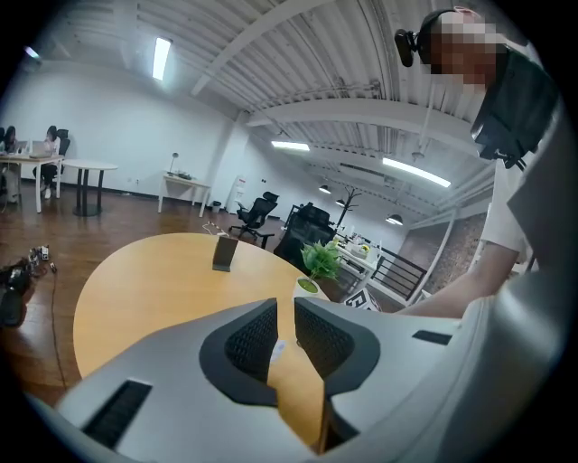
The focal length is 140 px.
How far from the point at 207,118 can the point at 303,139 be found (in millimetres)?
2919

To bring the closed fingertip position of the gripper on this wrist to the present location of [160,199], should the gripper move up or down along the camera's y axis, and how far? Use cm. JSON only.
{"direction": "up", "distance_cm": 61.9}

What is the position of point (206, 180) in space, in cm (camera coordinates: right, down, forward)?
(-227.6, -134.7, 350.1)

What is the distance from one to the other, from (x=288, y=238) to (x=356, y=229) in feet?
14.419

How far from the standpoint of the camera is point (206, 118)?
2646 millimetres

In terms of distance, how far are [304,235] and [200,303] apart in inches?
47.50

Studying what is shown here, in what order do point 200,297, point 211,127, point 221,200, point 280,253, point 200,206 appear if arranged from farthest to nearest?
1. point 221,200
2. point 200,206
3. point 211,127
4. point 280,253
5. point 200,297

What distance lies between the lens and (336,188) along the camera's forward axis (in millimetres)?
4906

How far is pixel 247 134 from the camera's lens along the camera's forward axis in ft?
11.533

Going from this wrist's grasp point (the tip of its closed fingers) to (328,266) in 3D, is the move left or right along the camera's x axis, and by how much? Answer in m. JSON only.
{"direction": "right", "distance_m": 0.158}

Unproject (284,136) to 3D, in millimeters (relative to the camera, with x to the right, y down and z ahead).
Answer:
(-17, -3124, 4172)

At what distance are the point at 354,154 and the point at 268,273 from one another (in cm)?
420.0

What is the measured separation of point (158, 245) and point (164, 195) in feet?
11.499

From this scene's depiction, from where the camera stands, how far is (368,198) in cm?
477.6

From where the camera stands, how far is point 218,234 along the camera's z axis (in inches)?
98.70

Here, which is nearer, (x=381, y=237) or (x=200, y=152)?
(x=200, y=152)

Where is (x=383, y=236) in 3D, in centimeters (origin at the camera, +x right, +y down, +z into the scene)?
(365.9, 35.0, 445.5)

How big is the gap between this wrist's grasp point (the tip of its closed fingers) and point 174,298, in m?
0.468

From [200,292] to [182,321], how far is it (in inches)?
5.17

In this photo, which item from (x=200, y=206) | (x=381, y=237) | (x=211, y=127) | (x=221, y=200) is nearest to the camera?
(x=211, y=127)

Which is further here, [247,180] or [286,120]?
[247,180]

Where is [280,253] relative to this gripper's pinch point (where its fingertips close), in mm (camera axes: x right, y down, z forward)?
(-65, 245, 1403)

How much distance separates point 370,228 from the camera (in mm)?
4690

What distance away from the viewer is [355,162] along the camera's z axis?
349.0cm

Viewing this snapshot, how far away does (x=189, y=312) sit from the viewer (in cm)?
32.7

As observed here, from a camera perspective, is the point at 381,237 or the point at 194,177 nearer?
the point at 194,177

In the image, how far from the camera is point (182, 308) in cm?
32.6
